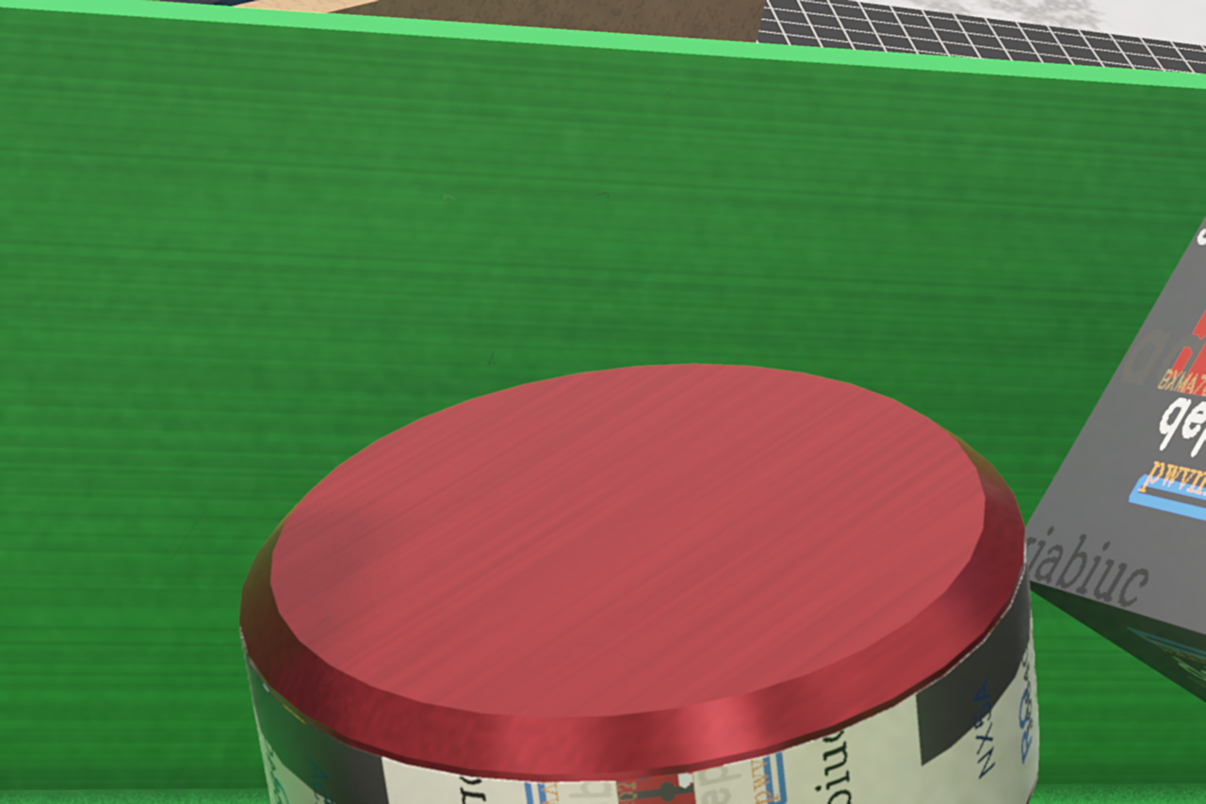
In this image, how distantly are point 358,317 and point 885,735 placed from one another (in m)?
0.14

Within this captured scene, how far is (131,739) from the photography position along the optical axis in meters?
0.50

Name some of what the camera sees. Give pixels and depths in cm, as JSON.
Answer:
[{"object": "can", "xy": [650, 604], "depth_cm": 36.6}]

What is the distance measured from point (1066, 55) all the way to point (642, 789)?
1.757 ft

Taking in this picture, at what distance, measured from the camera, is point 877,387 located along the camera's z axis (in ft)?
1.66

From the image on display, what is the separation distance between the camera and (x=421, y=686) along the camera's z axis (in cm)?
35.7

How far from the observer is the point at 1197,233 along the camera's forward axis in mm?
448

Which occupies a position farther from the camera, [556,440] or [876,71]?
[876,71]

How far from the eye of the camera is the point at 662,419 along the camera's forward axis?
1.324 ft

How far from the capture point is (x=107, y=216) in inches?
18.02

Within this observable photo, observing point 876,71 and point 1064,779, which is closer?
point 876,71

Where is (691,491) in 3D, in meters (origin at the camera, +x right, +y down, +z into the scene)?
(0.010, 0.010, 0.387)

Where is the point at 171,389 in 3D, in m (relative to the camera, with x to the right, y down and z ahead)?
(-0.057, -0.002, 0.473)

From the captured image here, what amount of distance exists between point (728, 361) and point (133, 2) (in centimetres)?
10.0

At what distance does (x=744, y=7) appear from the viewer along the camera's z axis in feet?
2.24

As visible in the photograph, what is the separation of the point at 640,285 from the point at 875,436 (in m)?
0.10

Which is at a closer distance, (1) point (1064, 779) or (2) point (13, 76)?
(2) point (13, 76)

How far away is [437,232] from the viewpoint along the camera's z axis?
47.2cm
